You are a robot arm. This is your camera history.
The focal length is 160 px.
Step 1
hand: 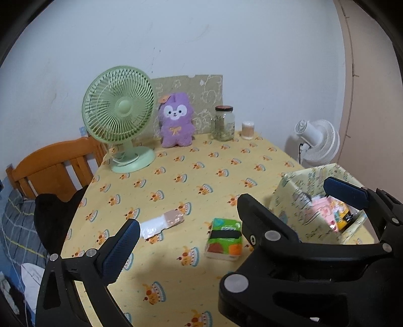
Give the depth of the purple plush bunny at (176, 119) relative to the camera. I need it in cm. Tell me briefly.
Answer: Depth: 55.0 centimetres.
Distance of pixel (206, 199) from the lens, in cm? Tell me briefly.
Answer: I'd say 34.8 centimetres.
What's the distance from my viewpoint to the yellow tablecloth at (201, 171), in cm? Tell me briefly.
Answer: Estimated at 44.5 centimetres.
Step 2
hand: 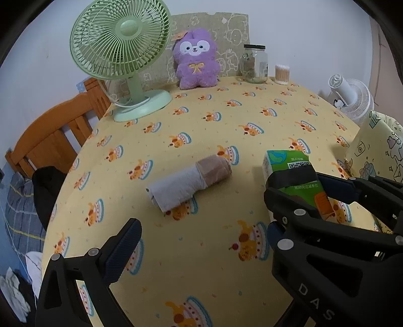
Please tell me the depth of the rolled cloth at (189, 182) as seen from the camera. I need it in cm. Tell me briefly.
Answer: Depth: 15.7 centimetres.
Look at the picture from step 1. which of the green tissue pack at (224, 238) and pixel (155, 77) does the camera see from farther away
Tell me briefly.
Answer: I think pixel (155, 77).
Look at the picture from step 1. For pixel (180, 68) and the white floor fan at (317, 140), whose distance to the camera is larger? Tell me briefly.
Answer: The white floor fan at (317, 140) is further.
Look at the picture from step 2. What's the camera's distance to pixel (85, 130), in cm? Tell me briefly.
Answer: The depth is 49.3 centimetres.
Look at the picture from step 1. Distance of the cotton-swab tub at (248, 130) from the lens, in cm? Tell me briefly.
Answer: The depth is 62.4 centimetres.
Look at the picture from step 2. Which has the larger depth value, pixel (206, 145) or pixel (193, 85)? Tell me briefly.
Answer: Pixel (193, 85).
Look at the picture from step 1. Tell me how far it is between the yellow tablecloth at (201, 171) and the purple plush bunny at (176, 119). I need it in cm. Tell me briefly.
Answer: About 24.5 centimetres, straight-line.
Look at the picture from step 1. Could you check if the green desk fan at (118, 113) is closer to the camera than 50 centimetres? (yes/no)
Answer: Yes.
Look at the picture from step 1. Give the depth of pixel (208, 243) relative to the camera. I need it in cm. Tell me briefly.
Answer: Close to 23.2 centimetres.
